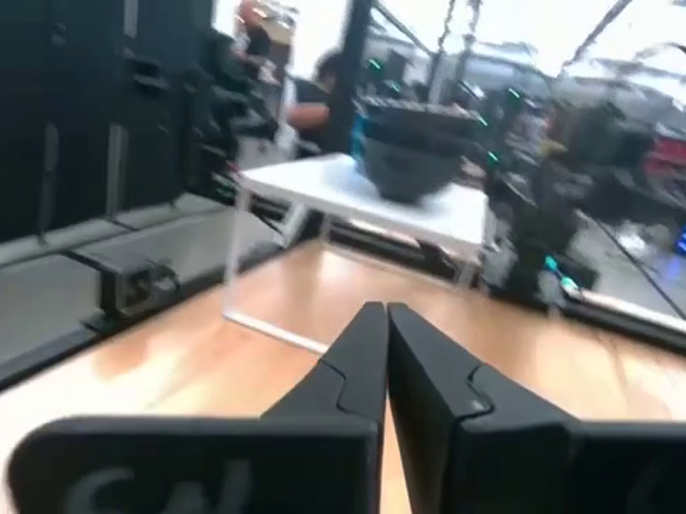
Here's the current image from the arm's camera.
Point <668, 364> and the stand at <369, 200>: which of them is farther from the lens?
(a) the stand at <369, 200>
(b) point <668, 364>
(b) point <668, 364>
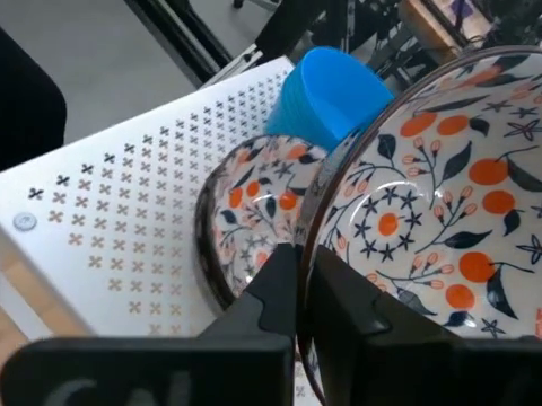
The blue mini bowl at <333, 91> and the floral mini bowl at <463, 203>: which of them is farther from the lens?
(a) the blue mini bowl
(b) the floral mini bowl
(a) the blue mini bowl
